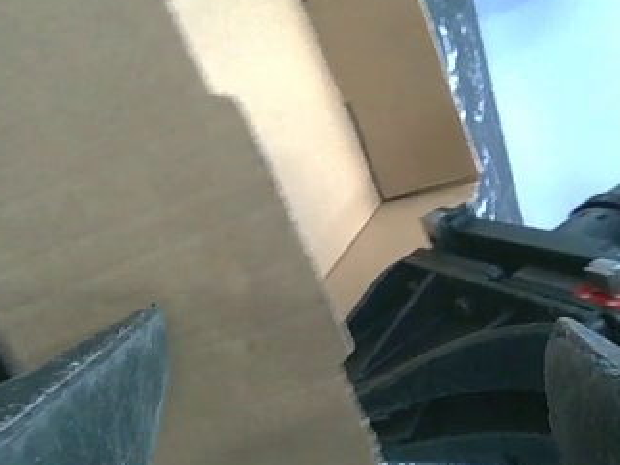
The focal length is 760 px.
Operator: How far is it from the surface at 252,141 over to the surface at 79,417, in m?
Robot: 0.057
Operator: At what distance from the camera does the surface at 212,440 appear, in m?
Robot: 0.158
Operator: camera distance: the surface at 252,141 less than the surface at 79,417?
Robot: No.
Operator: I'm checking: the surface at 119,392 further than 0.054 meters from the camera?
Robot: Yes.
